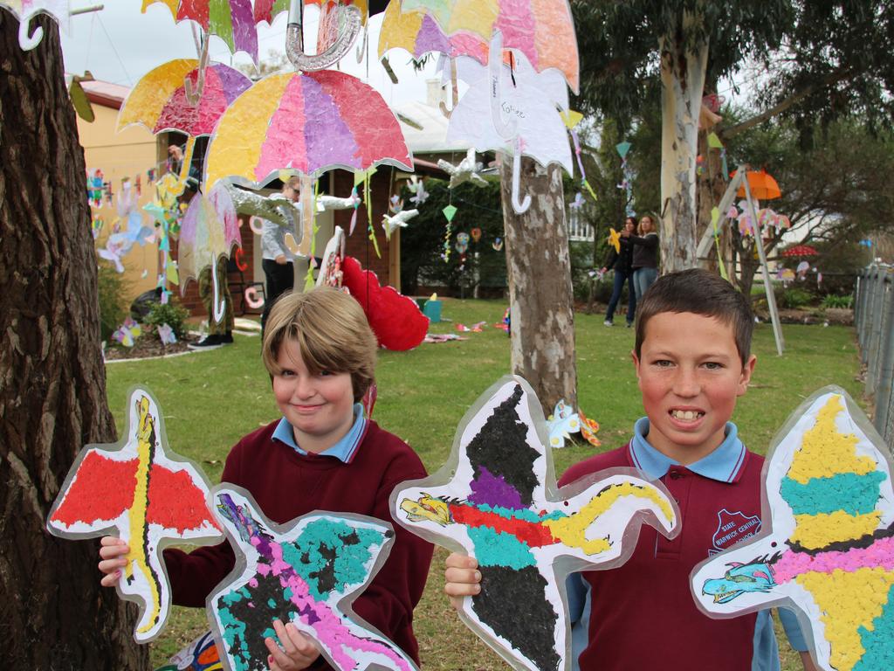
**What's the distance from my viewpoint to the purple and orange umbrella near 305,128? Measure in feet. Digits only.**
12.5

